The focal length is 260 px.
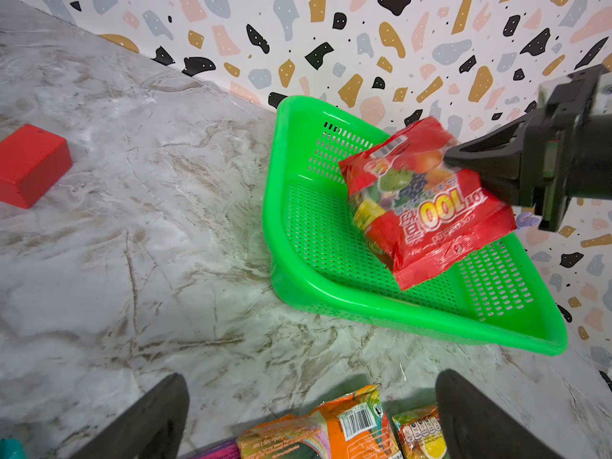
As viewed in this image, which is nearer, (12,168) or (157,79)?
(12,168)

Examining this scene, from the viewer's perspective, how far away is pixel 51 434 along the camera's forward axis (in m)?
0.15

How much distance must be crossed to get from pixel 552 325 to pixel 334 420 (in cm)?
27.7

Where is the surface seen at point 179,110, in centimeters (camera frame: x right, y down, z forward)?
(-16.7, -14.6, 35.2)

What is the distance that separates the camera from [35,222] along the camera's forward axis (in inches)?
8.13

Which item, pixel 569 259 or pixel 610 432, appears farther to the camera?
pixel 569 259

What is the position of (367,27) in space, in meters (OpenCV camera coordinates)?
(0.095, -0.291, 0.407)

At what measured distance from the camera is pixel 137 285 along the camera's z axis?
0.693ft

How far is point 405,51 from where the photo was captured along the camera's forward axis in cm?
43.4

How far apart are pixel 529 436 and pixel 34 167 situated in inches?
12.26

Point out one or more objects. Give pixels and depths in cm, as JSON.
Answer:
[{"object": "red bag", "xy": [425, 199], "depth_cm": 23.8}, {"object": "otherwise empty basket", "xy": [385, 314], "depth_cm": 18.4}]

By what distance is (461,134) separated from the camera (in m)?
0.56

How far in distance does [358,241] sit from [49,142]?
0.32m

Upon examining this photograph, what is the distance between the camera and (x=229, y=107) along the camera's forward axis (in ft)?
1.33

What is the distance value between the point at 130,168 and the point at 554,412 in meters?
0.61

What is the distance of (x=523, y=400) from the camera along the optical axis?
328mm

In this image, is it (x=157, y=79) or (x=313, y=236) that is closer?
(x=313, y=236)

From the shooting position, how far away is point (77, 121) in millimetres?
275
